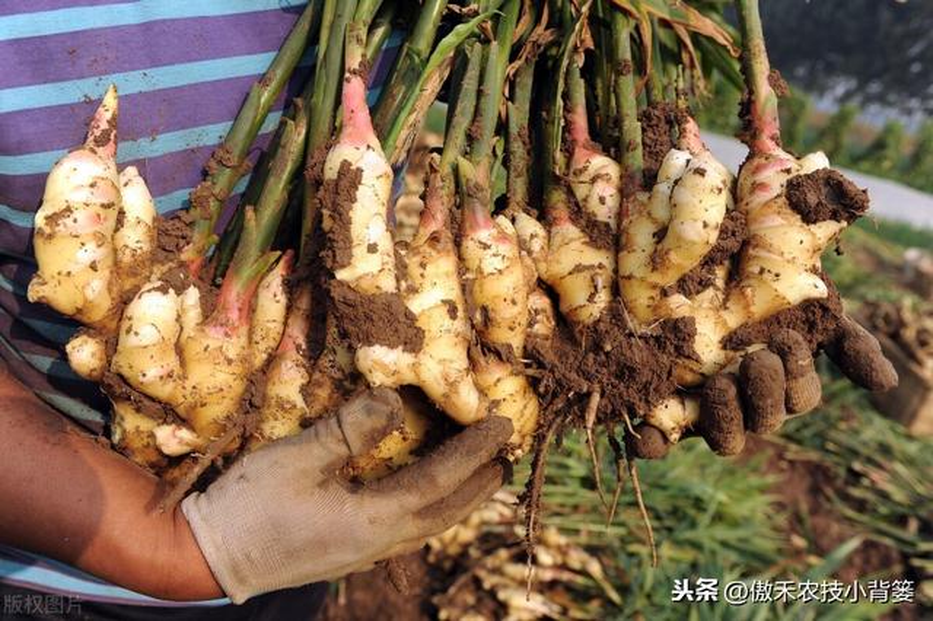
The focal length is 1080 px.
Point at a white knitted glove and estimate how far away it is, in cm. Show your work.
Location: (334, 512)
Opposite edges: (197, 541), (509, 436)
Size in the image = sqrt((509 - 197)^2 + (541 - 436)^2) = 329 px
True size: about 18.3 cm
Depth = focal length * true size / size in the image = 1080 * 18.3 / 329 = 60.1 cm
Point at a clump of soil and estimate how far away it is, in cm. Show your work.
Location: (613, 363)
Opposite edges: (540, 373), (694, 353)
Size in the image = sqrt((694 - 540)^2 + (373 - 353)^2) = 155 px
True size: about 9.0 cm
Depth = focal length * true size / size in the image = 1080 * 9.0 / 155 = 62.7 cm
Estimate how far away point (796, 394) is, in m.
0.617
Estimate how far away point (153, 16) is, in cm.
58.4
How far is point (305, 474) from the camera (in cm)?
59.3
